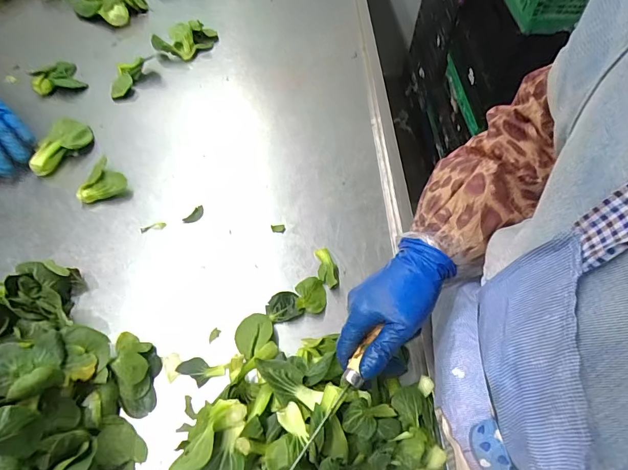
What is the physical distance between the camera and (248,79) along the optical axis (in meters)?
0.663

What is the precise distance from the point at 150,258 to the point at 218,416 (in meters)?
0.220

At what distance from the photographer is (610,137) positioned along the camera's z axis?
0.626 feet

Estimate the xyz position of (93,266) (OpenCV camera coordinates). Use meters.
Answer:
(-0.270, 0.039, 0.471)

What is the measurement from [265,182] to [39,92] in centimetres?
40.0

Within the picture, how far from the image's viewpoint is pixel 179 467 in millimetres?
324

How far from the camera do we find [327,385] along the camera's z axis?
1.190 ft

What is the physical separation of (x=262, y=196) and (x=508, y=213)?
31.1cm

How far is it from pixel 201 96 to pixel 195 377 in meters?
0.452

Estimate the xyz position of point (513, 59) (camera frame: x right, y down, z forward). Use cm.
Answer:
(61.4, -54.2, 118.5)

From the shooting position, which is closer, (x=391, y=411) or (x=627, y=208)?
(x=627, y=208)

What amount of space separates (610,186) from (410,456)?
0.279m

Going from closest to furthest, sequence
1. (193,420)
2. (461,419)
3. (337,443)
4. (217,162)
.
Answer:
(461,419) → (337,443) → (193,420) → (217,162)

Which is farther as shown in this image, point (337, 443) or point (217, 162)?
point (217, 162)

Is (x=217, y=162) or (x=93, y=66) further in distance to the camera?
(x=93, y=66)

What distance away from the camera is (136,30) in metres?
0.718

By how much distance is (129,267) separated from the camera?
469 millimetres

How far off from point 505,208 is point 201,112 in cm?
49.0

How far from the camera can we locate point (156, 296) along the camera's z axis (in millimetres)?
458

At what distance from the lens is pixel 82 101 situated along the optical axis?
61.1 cm

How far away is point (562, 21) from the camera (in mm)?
905

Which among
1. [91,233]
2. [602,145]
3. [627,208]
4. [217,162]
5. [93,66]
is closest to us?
[627,208]

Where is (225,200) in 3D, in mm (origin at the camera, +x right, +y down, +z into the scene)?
(-120, -48, 524)
